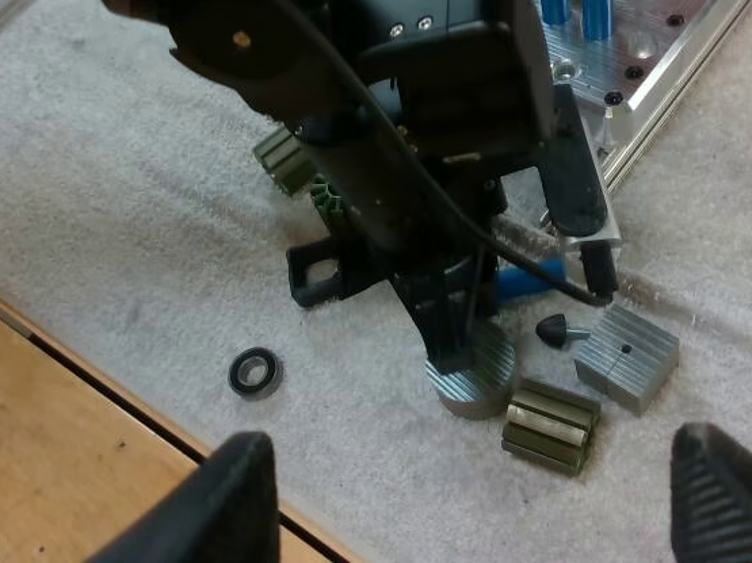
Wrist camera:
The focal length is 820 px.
Do you know how wide the grey block is? Answer in a sentence.
I'd estimate 0.046 m.
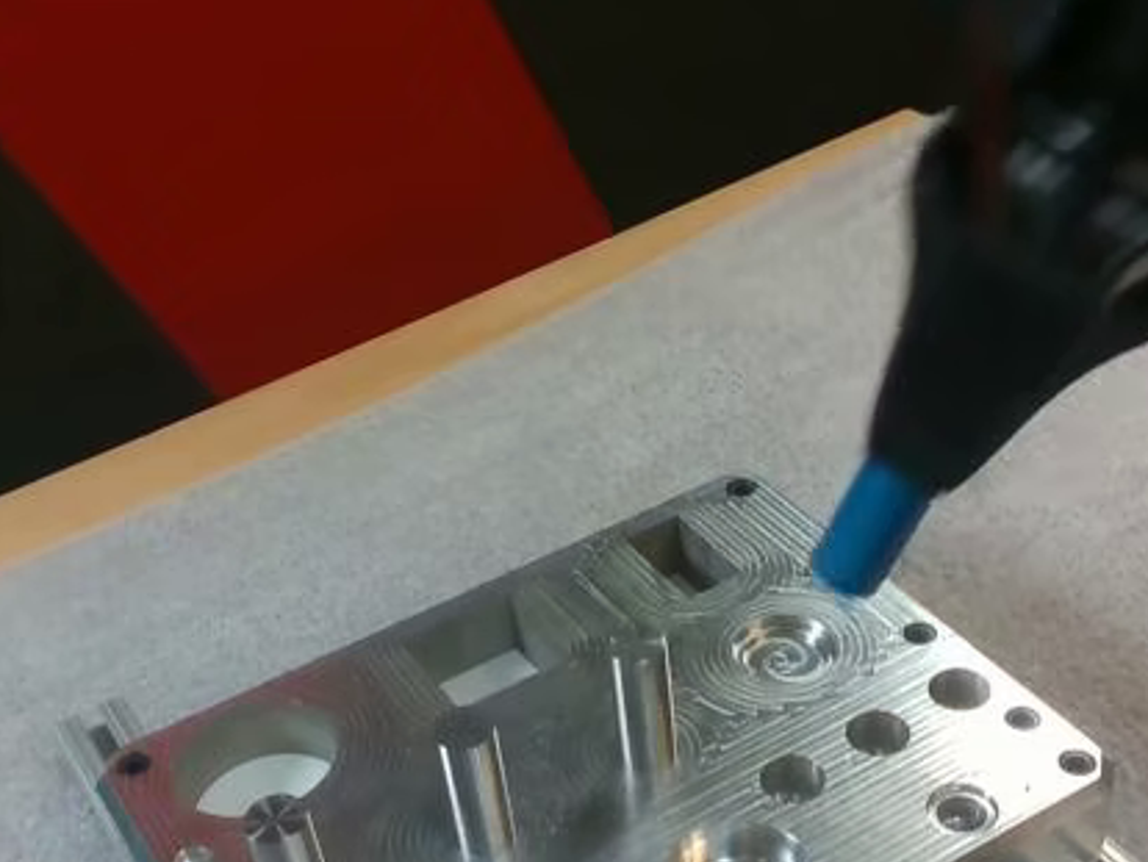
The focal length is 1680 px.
Do you know how wide the blue cylinder is? Answer in a sentence.
I'd estimate 0.014 m.
